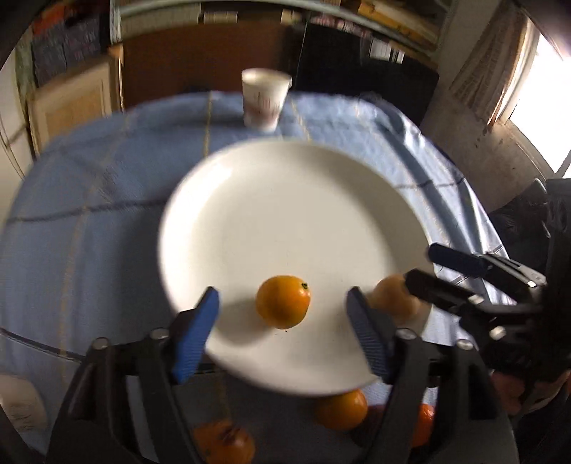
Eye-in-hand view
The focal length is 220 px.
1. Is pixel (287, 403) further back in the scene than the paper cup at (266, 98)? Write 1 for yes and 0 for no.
0
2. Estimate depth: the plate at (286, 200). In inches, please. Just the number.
9.2
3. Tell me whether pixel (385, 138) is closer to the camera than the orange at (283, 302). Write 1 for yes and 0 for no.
0
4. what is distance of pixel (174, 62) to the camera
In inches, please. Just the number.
27.3
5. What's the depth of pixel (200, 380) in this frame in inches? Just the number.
5.2
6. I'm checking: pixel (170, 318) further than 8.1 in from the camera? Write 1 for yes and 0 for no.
0
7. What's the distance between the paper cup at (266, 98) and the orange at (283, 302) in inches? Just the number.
10.5
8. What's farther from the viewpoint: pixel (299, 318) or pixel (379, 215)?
pixel (379, 215)
